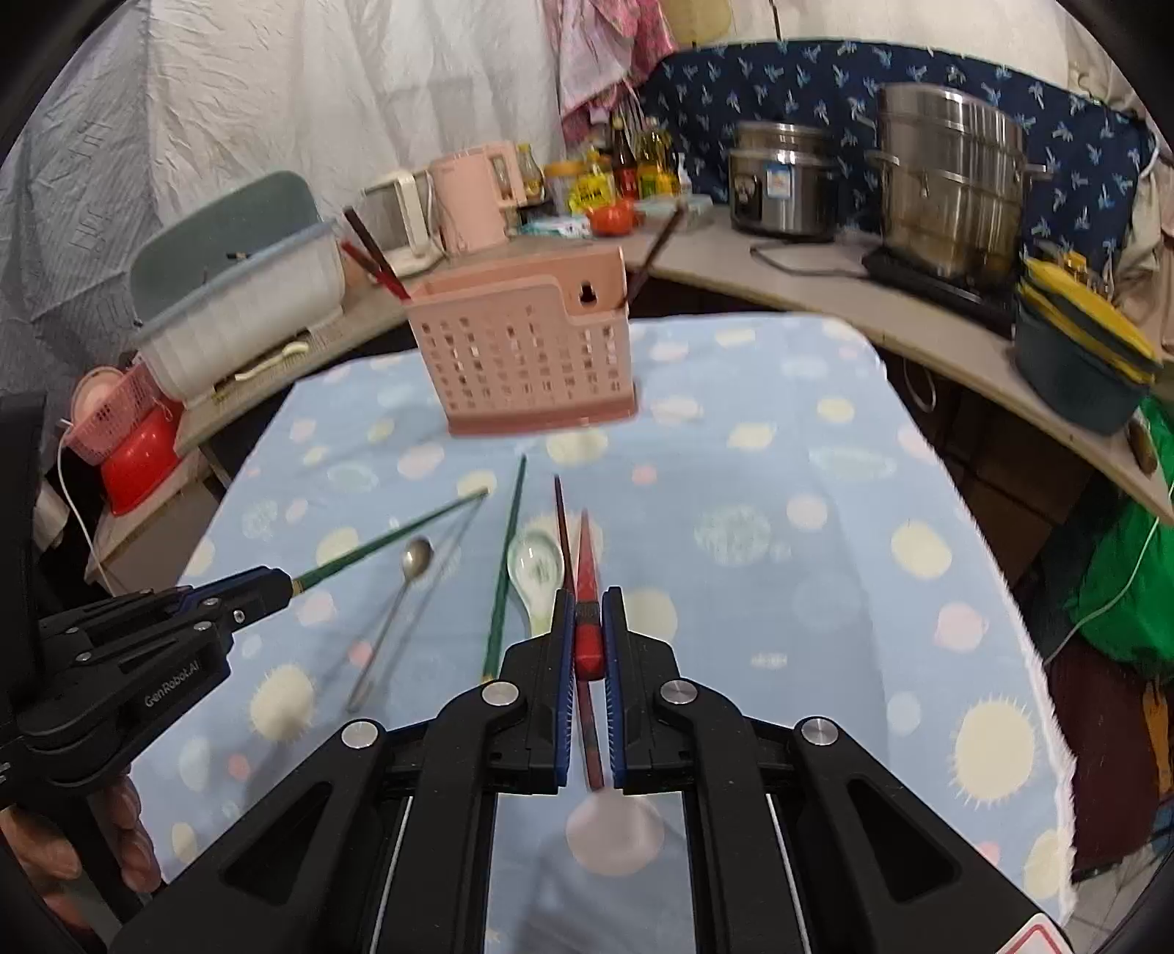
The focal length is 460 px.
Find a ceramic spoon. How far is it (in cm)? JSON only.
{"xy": [536, 558], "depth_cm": 30.4}
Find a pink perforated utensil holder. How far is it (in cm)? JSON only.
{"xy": [523, 343], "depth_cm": 35.6}
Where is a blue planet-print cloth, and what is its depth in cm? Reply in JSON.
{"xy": [780, 528], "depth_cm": 29.1}
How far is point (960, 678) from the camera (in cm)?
18.1
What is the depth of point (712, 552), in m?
0.290
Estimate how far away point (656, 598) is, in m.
0.274
